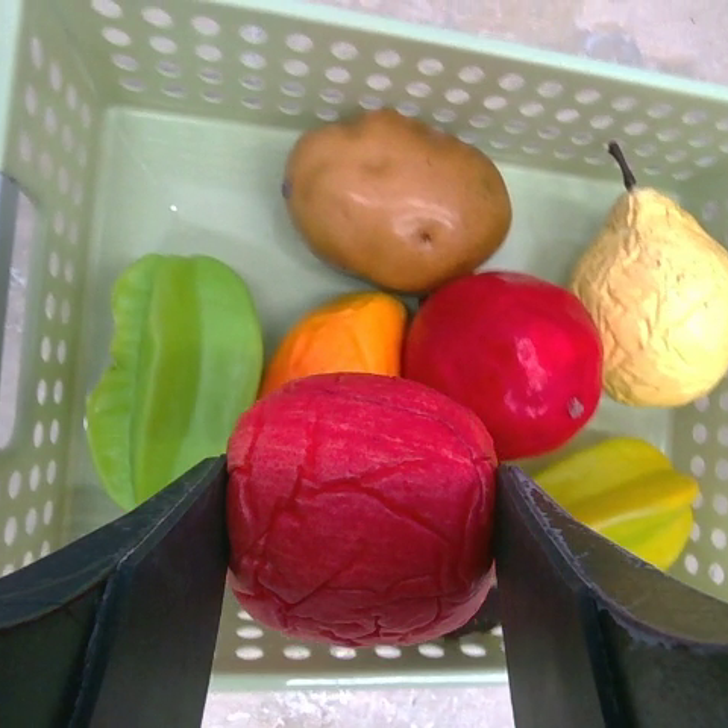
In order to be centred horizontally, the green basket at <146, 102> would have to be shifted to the right.
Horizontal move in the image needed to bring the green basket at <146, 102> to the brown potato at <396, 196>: right.
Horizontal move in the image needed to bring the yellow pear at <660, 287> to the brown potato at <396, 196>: left.
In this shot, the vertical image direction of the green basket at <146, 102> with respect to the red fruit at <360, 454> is up.
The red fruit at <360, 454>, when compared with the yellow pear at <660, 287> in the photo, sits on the left.
